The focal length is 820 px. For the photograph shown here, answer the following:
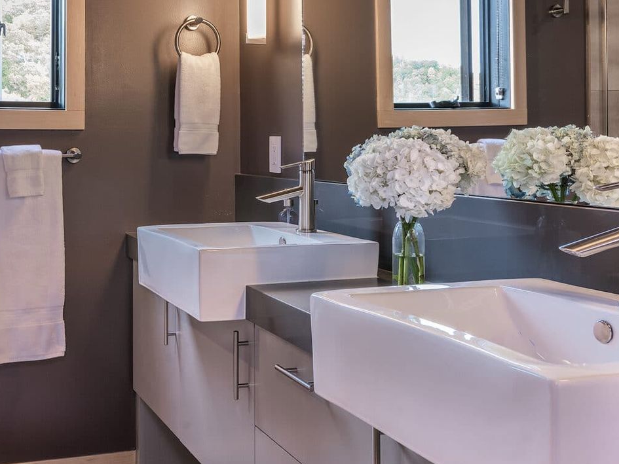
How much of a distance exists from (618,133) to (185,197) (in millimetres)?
1708

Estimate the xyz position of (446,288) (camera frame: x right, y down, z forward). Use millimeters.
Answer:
(214, 88, 1368)

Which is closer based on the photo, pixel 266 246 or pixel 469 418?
pixel 469 418

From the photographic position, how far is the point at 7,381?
2604 millimetres

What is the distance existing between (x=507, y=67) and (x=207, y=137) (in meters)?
1.32

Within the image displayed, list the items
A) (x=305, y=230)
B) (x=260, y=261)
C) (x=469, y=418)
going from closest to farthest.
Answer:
(x=469, y=418) → (x=260, y=261) → (x=305, y=230)

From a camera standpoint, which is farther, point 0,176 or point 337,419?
point 0,176

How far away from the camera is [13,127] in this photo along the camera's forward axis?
2503mm

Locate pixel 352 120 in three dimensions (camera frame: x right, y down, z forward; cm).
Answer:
(11, -30, 222)

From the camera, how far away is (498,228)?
1697 millimetres

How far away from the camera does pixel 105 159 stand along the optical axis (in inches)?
106

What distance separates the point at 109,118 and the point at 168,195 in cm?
34

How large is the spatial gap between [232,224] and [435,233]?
0.81 m

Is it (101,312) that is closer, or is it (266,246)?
(266,246)

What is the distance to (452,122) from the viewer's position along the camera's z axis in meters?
1.82

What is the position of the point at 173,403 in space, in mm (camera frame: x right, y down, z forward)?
(-391, 491, 2372)

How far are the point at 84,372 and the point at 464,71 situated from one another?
1.65 metres

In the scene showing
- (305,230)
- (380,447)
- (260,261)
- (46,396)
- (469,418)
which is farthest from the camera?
(46,396)

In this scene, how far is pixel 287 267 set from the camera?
1.88 metres

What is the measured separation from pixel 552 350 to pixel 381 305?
0.26m

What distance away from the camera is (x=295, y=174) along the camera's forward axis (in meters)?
2.61

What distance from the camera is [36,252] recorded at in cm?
253

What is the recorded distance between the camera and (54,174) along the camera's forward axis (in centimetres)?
253
